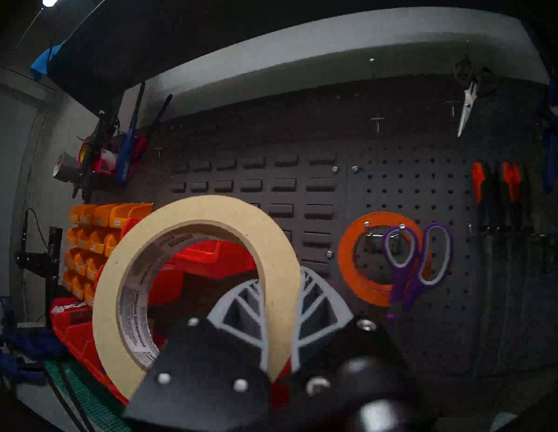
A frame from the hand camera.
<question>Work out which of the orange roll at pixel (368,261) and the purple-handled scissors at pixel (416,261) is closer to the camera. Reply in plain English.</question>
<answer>That would be the purple-handled scissors.</answer>
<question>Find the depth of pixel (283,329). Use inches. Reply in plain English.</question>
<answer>It's about 3.5 inches away.</answer>
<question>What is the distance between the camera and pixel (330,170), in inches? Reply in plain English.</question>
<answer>Roughly 16.1 inches.</answer>
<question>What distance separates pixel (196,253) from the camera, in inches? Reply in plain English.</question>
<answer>Somewhere near 11.9 inches.</answer>
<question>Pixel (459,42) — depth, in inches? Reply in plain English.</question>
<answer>The camera is 16.8 inches from pixel (459,42).</answer>
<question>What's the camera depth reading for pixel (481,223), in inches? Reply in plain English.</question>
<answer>Looks like 10.8 inches.</answer>
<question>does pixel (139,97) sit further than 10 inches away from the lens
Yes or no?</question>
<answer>yes</answer>
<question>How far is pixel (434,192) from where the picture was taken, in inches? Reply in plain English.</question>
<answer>Approximately 13.3 inches.</answer>
